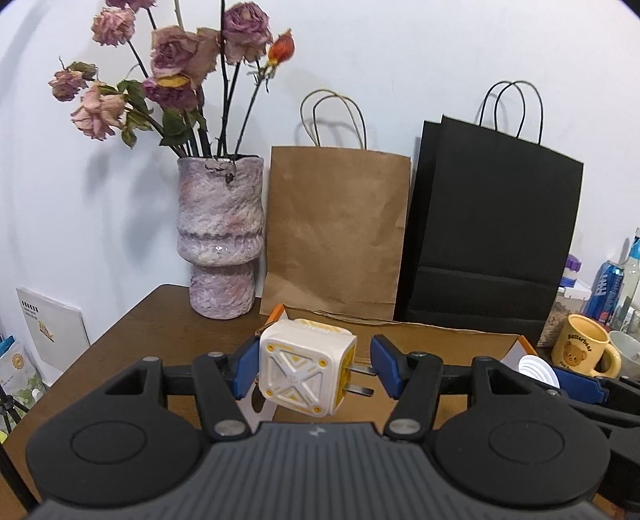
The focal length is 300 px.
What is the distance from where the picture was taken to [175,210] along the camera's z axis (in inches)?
19.66

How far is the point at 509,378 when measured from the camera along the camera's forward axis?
0.252ft

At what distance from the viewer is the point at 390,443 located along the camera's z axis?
0.176 ft

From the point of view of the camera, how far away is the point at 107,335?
1.154 feet

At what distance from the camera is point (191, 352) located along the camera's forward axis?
35.7 centimetres

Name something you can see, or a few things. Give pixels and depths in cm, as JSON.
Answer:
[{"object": "open cardboard box", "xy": [440, 336], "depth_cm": 34.5}, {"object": "black paper bag", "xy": [496, 228], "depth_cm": 34.8}, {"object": "brown paper bag", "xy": [335, 232], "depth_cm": 41.7}]

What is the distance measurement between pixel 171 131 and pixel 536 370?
466 mm

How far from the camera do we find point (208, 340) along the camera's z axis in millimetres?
386

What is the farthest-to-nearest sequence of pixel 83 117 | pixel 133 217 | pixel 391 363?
pixel 133 217
pixel 83 117
pixel 391 363

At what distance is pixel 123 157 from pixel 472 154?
604 mm

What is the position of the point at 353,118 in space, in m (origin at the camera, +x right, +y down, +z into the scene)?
(0.054, -0.229, 0.418)

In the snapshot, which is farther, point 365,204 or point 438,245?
point 365,204

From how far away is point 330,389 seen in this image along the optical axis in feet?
0.408

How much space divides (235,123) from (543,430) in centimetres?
51.1

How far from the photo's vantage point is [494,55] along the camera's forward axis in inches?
13.51

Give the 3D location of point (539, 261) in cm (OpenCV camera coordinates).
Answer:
(32.3, -0.9, 35.0)

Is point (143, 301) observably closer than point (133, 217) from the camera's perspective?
Yes
